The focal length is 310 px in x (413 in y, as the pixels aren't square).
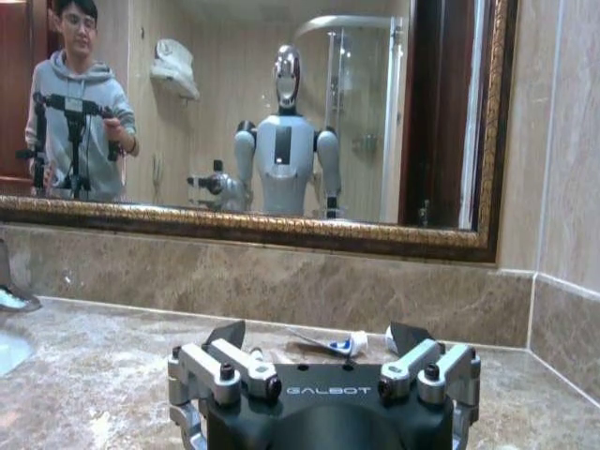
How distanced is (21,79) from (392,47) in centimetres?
213.5

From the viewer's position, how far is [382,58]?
206.0cm

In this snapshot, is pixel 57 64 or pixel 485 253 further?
pixel 57 64

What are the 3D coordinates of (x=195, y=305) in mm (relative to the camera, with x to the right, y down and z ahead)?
(-235, 122, 677)

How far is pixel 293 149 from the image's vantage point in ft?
4.420

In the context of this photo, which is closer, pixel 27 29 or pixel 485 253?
pixel 485 253

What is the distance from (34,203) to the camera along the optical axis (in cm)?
66.4

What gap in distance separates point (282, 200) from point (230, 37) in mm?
1595

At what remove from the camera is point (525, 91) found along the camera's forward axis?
59.3cm

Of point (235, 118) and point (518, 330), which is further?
point (235, 118)

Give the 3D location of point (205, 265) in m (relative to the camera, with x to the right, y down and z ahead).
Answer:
(-0.210, 0.056, 0.672)

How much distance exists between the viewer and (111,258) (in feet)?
2.239

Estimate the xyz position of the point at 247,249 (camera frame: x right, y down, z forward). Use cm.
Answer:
(-11.6, 3.0, 66.4)

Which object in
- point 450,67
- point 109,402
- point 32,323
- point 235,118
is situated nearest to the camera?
point 109,402

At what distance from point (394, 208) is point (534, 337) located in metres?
1.029

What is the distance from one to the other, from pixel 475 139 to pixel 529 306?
279mm

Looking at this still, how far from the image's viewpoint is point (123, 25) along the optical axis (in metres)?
1.825

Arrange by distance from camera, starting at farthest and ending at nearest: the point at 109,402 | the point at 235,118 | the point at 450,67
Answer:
the point at 235,118 > the point at 450,67 > the point at 109,402

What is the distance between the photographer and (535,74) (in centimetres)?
58.8

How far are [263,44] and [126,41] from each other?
3.276ft

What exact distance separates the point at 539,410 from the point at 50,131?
180.2 cm

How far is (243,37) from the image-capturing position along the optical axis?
8.029ft

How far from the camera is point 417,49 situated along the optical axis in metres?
1.491
